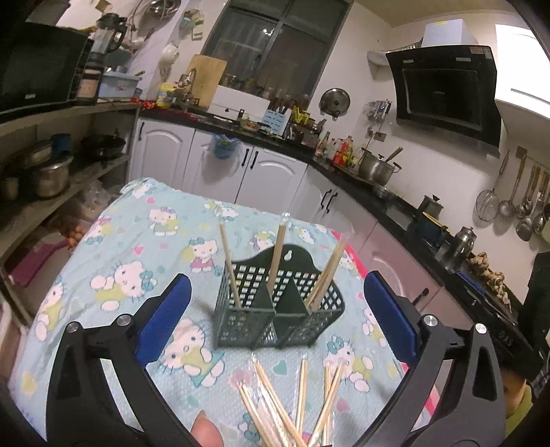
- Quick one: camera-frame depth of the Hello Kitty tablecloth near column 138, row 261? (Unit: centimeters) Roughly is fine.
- About 34 centimeters from the camera.
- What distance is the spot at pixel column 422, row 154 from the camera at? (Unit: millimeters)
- The depth is 1138 millimeters.
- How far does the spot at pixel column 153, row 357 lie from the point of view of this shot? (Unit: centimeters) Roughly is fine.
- Maybe 6 centimeters.
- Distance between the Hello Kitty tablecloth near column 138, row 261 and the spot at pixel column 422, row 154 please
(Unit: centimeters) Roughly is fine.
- Around 159 centimeters.
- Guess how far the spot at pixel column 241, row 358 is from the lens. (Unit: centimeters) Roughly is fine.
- 27 centimeters from the camera.
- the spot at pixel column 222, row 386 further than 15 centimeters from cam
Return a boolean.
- True
